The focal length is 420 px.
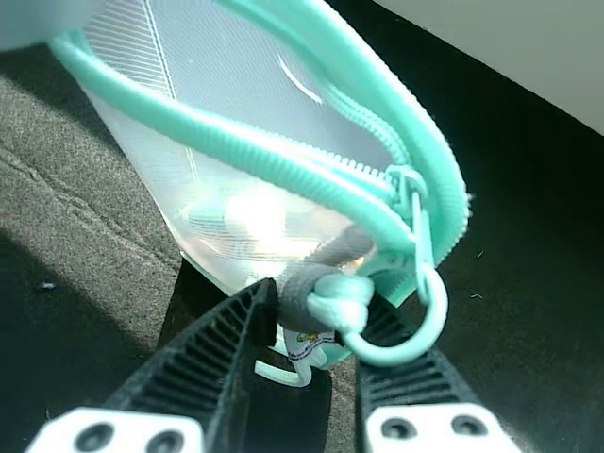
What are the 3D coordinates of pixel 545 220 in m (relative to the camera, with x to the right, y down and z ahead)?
(0.170, -0.005, 0.314)

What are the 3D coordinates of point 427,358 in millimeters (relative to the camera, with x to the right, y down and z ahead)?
(25, 29, 95)

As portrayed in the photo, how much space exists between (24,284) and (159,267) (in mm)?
82

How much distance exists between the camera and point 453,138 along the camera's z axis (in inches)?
12.96

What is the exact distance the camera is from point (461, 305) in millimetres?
288

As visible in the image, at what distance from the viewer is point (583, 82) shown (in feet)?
1.089

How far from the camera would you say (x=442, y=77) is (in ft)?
1.134

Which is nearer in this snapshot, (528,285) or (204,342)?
(204,342)

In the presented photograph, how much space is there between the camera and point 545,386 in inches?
10.87

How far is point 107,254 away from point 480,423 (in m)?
0.261

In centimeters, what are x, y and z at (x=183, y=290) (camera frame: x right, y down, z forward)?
(-8.4, 4.1, 27.5)

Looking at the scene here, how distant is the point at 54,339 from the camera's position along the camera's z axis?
0.260m

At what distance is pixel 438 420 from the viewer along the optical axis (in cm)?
7.6

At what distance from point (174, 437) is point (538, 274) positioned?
29.1 cm

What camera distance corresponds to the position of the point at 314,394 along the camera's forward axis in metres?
0.262

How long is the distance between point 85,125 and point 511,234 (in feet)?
1.031

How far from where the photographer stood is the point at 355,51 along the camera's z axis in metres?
0.090

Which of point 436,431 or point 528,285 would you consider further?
point 528,285

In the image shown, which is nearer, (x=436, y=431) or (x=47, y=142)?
(x=436, y=431)

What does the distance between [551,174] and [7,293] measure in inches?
15.24

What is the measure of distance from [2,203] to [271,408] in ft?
0.722
